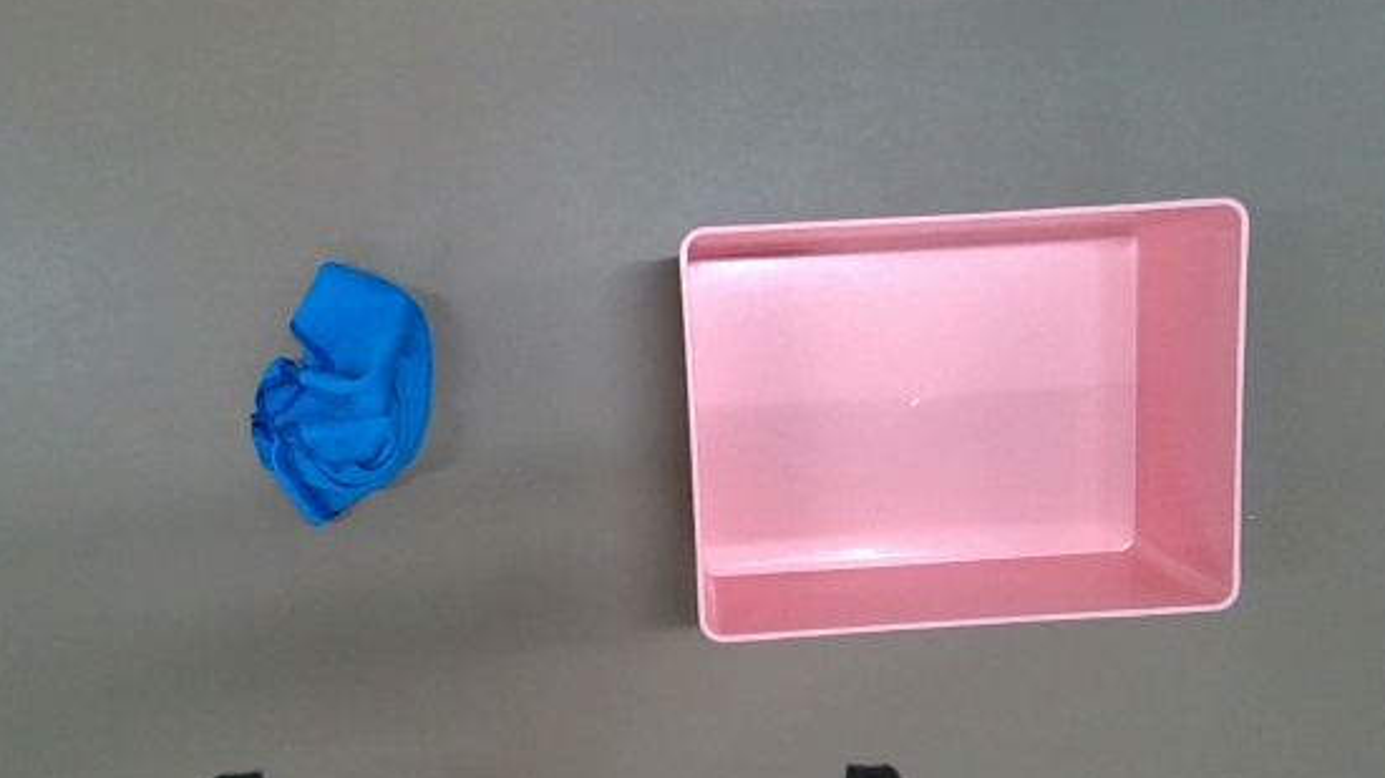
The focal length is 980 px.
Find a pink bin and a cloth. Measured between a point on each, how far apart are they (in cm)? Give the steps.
Pink bin: pixel (965, 416), depth ≈ 65.7 cm
Cloth: pixel (341, 414), depth ≈ 62.6 cm
Gap across the image ≈ 41.2 cm
Depth gap = 65.7 − 62.6 = 3.1 cm
Total distance = √(gap across the image² + depth gap²) = √(41.2² + 3.1²) = 41.3 cm
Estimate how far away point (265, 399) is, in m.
0.635
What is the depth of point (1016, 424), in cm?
65.8
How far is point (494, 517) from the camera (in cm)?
67.2
